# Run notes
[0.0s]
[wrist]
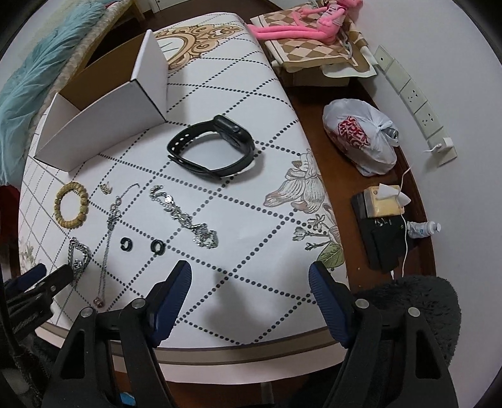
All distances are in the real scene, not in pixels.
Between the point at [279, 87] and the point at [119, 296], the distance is 28 cm.
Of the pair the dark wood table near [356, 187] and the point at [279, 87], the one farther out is the dark wood table near [356, 187].
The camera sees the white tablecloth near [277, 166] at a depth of 17 cm.
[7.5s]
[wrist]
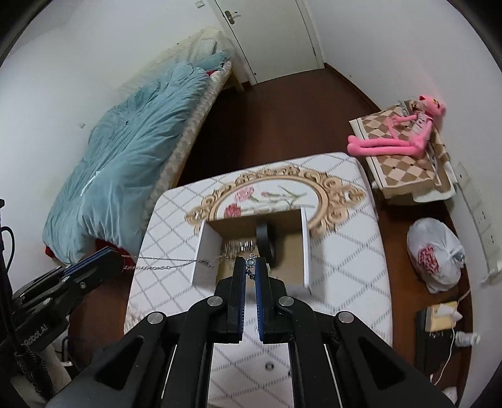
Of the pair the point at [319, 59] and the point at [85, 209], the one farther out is the point at [319, 59].
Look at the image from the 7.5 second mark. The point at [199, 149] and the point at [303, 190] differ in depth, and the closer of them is the point at [303, 190].
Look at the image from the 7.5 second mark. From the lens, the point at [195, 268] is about 30 cm away.
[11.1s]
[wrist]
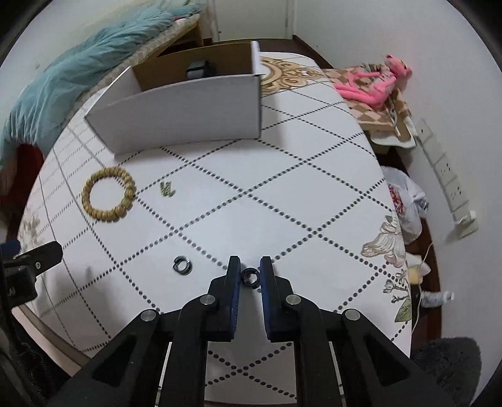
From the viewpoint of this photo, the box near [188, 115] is 15 cm away.
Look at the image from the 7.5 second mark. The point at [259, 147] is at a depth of 126 cm.
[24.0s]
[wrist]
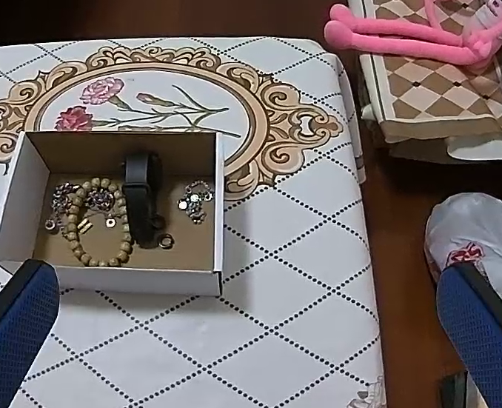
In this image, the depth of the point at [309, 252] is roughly 40 cm.
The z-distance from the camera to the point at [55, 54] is 50 cm.
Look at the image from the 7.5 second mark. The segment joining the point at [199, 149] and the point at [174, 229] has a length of 124 cm.
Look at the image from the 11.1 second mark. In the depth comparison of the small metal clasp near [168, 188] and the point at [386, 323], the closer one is the point at [386, 323].
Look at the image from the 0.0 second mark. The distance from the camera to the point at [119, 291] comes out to 15 cm.
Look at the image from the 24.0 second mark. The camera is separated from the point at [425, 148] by 80 cm.
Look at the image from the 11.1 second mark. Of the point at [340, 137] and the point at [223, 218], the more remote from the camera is the point at [340, 137].
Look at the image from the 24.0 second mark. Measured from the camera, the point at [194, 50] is 50 cm away.
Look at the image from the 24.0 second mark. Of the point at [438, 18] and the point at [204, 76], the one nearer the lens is the point at [204, 76].
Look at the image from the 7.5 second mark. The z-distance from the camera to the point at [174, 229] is 47 cm.
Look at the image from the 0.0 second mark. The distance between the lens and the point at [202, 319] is 14 cm.
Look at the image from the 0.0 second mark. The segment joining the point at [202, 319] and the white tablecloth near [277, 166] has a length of 15 cm.
